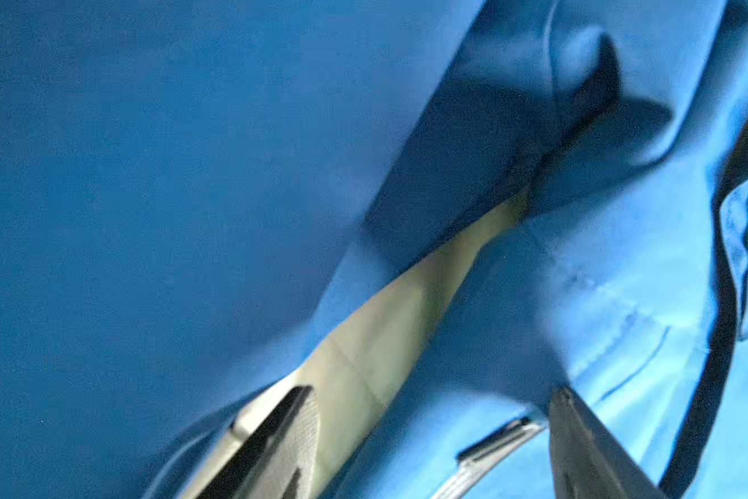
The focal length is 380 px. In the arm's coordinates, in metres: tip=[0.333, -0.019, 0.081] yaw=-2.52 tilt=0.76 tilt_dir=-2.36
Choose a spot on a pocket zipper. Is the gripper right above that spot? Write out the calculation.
Pocket zipper: pixel (476, 460)
Going straight down, the gripper lands at: (340, 323)
Offset right in the image ≈ 0.013 m
Offset up in the image ≈ -0.023 m
Image right, in the arm's axes = (cos(yaw), sin(yaw)) = (cos(-2.52), sin(-2.52)) = (-0.813, -0.582)
Image up, in the arm's axes = (-sin(yaw), cos(yaw)) = (0.582, -0.813)
Move = offset right × image right + offset up × image up = 0.013 × (-0.813, -0.582) + (-0.023) × (0.582, -0.813) = (-0.024, 0.011) m
Goal = tip + move = (0.333, -0.019) + (-0.024, 0.011) = (0.309, -0.008) m
Distance to move = √((-0.024)² + 0.011²) = 0.026 m
Lined up (within 0.02 m)? 0.026 ≥ 0.02, so no
